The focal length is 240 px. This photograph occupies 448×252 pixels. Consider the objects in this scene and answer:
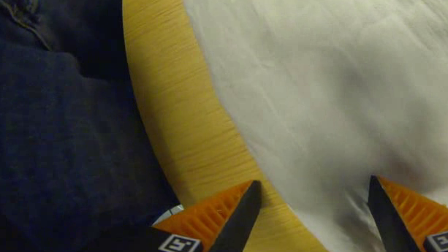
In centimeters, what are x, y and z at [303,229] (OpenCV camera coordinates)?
(5.0, 8.9, 15.2)

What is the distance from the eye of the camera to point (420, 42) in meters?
0.106

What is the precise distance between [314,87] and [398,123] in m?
0.062

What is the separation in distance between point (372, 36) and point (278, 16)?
6.7cm

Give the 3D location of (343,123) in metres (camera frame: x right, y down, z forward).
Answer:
(0.073, 0.000, 0.132)

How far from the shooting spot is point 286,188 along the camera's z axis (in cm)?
15.2

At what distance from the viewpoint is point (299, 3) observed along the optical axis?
0.134m

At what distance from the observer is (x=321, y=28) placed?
130 millimetres

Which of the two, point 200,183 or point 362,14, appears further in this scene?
point 200,183

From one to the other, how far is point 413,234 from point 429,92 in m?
0.107

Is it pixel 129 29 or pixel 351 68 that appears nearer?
pixel 351 68

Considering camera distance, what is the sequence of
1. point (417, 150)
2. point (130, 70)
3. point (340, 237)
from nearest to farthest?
point (417, 150)
point (340, 237)
point (130, 70)

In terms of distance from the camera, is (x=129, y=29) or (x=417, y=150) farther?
(x=129, y=29)

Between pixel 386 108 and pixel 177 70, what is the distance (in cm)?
15.3

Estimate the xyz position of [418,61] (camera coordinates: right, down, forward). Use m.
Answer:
(0.125, -0.045, 0.109)

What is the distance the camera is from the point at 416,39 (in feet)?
0.350

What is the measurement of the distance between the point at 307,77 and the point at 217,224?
0.113 meters

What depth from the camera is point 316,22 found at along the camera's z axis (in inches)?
5.15

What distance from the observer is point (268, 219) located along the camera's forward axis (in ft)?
0.530

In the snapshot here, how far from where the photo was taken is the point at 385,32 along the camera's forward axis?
11.4cm

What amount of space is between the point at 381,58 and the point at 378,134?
5.8 centimetres

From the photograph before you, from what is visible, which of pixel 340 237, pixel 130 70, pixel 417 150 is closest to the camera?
pixel 417 150

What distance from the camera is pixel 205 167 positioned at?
17.3 cm
